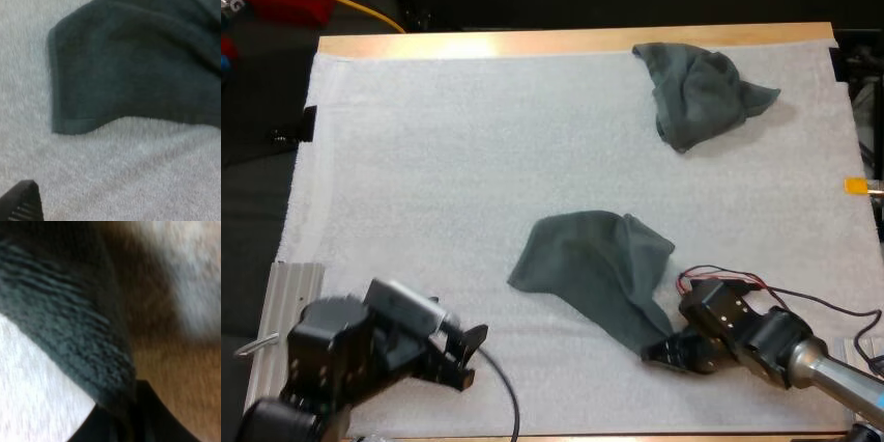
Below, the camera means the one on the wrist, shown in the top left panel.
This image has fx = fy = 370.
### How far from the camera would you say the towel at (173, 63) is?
Approximately 400 mm.

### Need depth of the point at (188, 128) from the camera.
379 mm from the camera.

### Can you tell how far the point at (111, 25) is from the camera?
Its depth is about 406 mm.

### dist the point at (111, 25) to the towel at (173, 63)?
Roughly 80 mm in a straight line.

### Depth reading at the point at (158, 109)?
Depth: 382 mm.

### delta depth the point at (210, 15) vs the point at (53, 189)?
Something like 81 mm.

